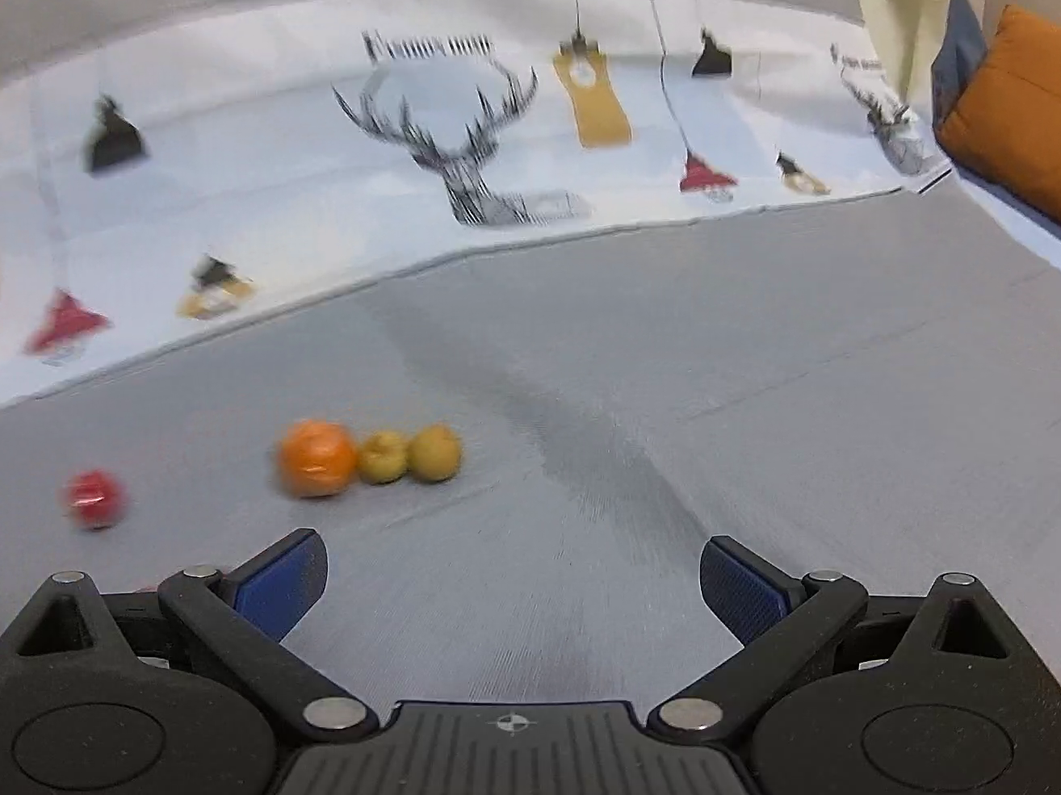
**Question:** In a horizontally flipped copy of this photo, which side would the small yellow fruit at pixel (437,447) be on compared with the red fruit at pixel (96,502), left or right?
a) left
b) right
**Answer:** a)

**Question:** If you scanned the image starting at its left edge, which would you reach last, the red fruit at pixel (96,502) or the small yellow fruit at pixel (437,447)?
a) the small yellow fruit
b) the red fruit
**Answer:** a)

